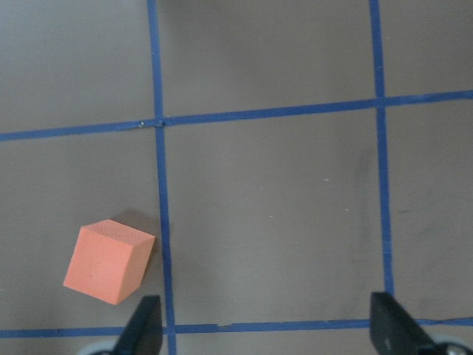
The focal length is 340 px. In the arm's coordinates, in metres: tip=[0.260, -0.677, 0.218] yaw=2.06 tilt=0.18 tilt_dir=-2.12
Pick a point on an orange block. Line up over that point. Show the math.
Orange block: at (109, 262)
Spot straight below the gripper: (269, 241)
Error right in the image ≈ -0.155 m
Error up in the image ≈ -0.012 m
Image right, in the arm's axes = (cos(yaw), sin(yaw)) = (cos(2.06), sin(2.06)) = (-0.470, 0.883)
Image up, in the arm's axes = (-sin(yaw), cos(yaw)) = (-0.883, -0.470)
Move = error right × image right + error up × image up = -0.155 × (-0.470, 0.883) + (-0.012) × (-0.883, -0.470) = (0.083, -0.131) m
Goal = tip + move = (0.260, -0.677) + (0.083, -0.131) = (0.343, -0.808) m
Length of the move = √(0.083² + (-0.131)²) = 0.155 m
Lined up to begin with (within 0.02 m)? 0.155 ≥ 0.02, so no
